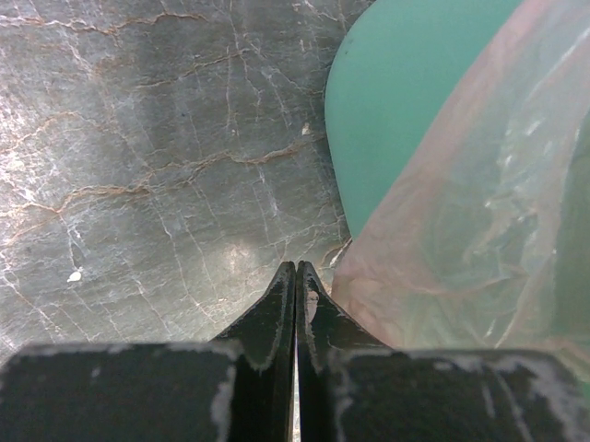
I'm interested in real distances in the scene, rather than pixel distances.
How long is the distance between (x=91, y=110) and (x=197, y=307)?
8.8cm

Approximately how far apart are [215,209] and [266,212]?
2.2 cm

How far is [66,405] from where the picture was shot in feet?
0.101

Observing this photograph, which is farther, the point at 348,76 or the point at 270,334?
the point at 348,76

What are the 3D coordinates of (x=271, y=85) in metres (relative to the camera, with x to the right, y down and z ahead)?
(-0.009, -0.053, 0.157)

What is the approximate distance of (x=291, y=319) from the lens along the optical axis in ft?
0.317

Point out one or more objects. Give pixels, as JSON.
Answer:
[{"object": "pale pink trash bag", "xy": [504, 229]}, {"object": "trash bin", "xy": [393, 100]}]

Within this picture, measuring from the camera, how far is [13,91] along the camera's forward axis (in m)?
0.125

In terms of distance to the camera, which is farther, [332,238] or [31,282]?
[332,238]

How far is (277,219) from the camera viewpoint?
0.576 ft

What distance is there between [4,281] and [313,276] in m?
0.108

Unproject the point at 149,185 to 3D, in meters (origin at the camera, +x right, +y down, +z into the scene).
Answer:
(-0.054, -0.013, 0.150)

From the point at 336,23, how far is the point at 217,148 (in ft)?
0.230

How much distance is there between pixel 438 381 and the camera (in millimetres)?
31

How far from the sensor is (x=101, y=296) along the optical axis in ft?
0.507

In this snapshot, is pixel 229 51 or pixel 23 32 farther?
pixel 229 51

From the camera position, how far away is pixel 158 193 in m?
0.152

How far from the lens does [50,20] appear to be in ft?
0.405
